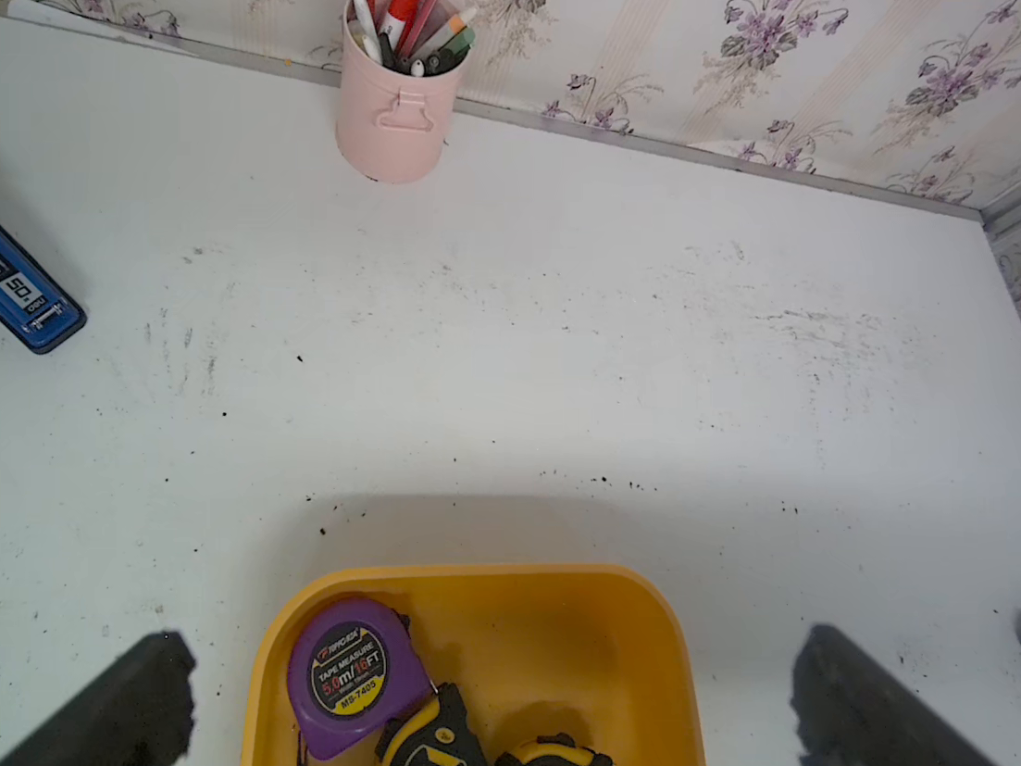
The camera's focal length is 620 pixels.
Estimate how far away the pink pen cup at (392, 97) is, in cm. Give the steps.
Real size ~ 8.4 cm
Edge pixels: (340, 84), (452, 114)
Apparent size = sqrt((452 - 340)**2 + (114 - 84)**2) = 116 px
Depth = focal length * real size / apparent size = 620 * 8.4 / 116 = 44.9 cm
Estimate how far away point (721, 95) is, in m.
0.611
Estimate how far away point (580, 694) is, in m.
0.401
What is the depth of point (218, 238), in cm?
46.4
